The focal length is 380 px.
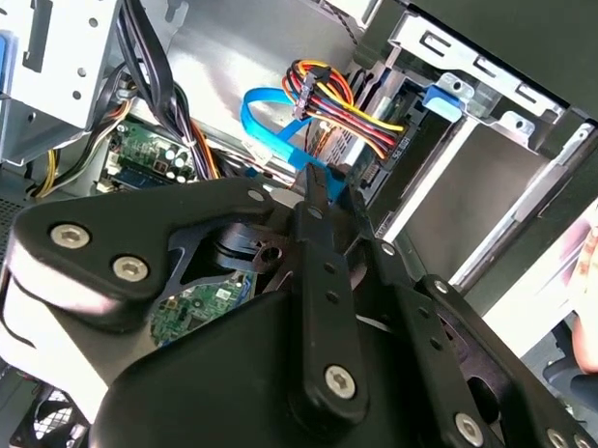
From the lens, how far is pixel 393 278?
115 mm

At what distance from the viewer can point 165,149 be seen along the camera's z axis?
31.9cm

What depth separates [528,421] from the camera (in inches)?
3.37

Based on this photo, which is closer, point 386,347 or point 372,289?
point 386,347

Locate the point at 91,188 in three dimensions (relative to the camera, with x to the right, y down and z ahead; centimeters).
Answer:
(-18.8, -3.2, 34.5)

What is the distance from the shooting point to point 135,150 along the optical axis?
32.1 centimetres

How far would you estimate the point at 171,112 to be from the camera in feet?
0.809

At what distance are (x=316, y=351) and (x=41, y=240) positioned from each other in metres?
0.053

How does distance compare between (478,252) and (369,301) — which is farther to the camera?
(478,252)

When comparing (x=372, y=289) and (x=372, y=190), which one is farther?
(x=372, y=190)

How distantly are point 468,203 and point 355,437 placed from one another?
21.6 centimetres

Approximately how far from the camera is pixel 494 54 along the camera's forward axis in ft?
0.466

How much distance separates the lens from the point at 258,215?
109 mm

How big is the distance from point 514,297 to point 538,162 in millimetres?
284

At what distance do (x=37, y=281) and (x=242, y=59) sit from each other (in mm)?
274

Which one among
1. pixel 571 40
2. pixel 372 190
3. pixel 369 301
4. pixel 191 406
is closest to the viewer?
pixel 191 406

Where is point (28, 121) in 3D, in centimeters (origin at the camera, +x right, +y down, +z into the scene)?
(-13.4, -5.1, 18.8)

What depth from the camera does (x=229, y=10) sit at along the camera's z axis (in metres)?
0.285

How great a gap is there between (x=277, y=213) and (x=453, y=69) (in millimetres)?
94

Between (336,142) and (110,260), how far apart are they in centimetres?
17.8

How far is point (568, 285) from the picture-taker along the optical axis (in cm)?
40.7

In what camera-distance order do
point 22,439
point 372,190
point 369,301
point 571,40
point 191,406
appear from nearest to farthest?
point 191,406, point 369,301, point 571,40, point 372,190, point 22,439

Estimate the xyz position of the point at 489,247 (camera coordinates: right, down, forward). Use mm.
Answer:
(96, 12, 191)
